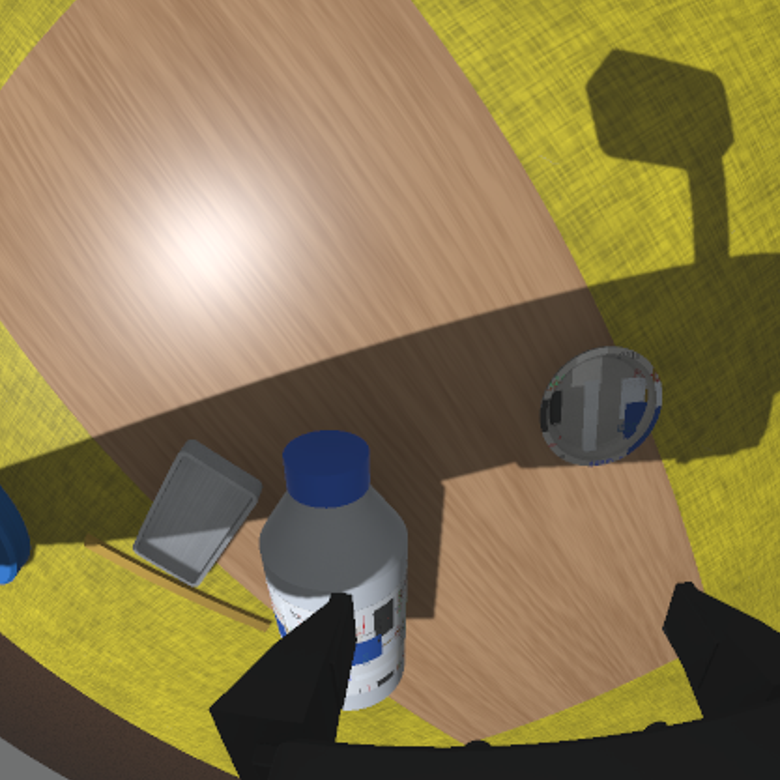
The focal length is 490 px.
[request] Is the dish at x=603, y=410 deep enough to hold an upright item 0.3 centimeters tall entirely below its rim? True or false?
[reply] true
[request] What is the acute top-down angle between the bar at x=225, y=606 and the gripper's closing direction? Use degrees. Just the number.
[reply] 32
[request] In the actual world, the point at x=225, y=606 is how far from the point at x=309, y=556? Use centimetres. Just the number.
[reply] 12.2
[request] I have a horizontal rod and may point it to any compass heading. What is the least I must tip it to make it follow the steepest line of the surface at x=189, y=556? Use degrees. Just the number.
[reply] 1
